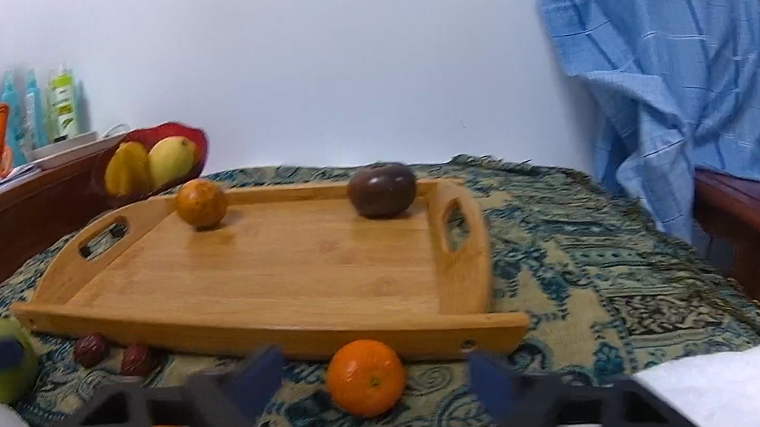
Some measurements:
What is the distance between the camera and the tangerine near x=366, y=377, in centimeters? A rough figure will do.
17 centimeters.
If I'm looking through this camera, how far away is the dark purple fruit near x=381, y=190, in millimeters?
346 millimeters.
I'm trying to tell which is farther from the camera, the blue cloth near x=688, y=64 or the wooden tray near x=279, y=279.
The blue cloth.
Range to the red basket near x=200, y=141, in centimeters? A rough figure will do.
61 centimeters.
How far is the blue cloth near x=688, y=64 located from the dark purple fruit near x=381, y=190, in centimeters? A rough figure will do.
65 centimeters.
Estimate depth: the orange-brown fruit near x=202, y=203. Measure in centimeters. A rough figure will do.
35 centimeters.
